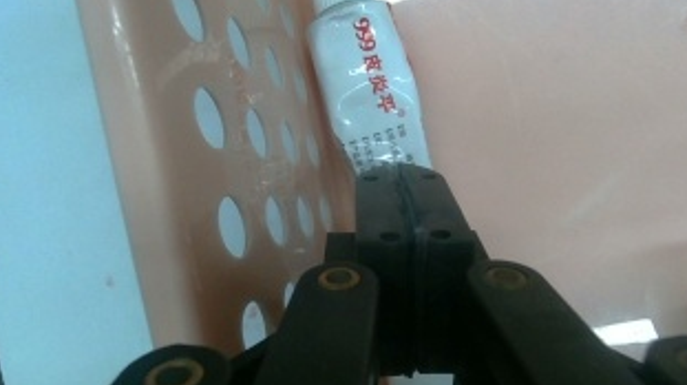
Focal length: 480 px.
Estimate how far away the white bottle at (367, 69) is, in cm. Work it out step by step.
Actual size ~ 2.2 cm
Opposite edges: (319, 82), (407, 60)
Apparent size = sqrt((407 - 319)**2 + (82 - 60)**2) = 91 px
Depth = focal length * actual size / apparent size = 480 * 2.2 / 91 = 11.6 cm
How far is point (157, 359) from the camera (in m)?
0.06
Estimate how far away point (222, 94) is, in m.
0.07
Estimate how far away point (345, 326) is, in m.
0.06
